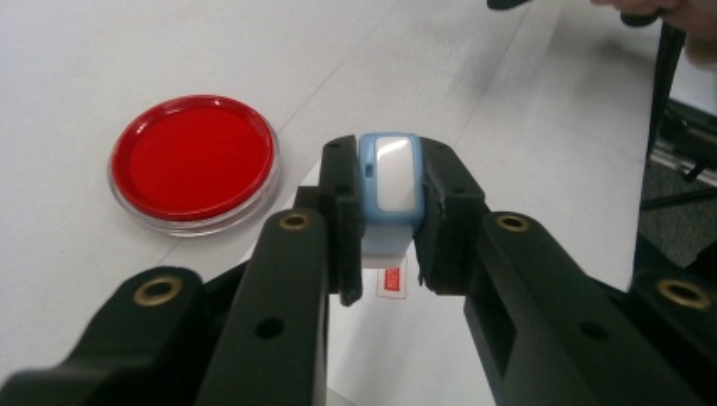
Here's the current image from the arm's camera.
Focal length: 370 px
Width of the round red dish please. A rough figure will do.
3 inches
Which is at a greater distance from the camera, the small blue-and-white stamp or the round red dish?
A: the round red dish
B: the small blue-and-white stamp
A
